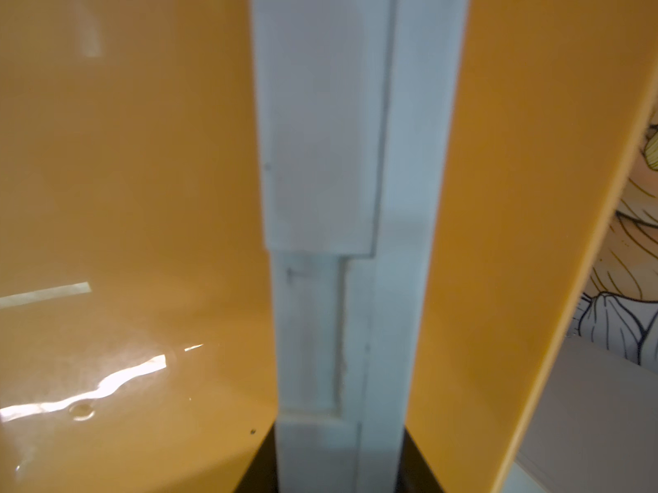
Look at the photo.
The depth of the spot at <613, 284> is 207 millimeters.
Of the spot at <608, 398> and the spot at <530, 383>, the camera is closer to the spot at <530, 383>.
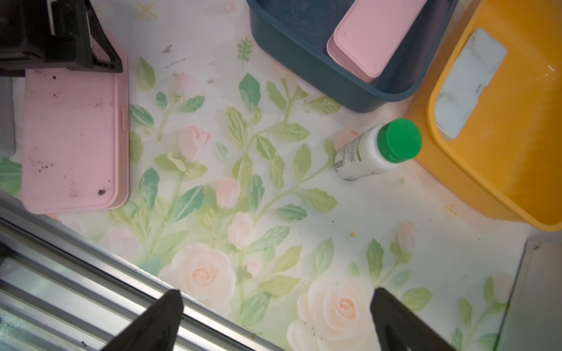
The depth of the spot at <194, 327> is 238 millimeters.
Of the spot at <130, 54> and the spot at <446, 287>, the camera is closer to the spot at <130, 54>.
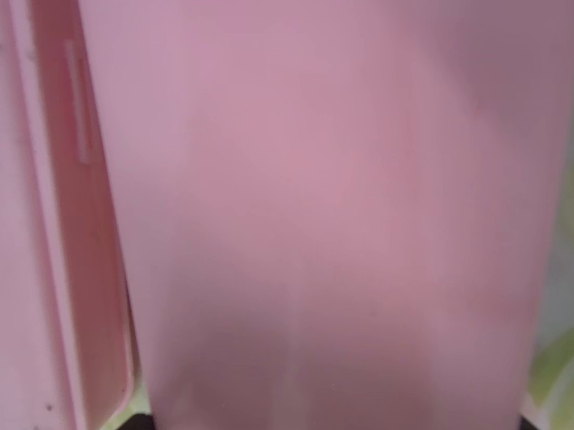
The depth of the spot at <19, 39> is 76 millimeters.
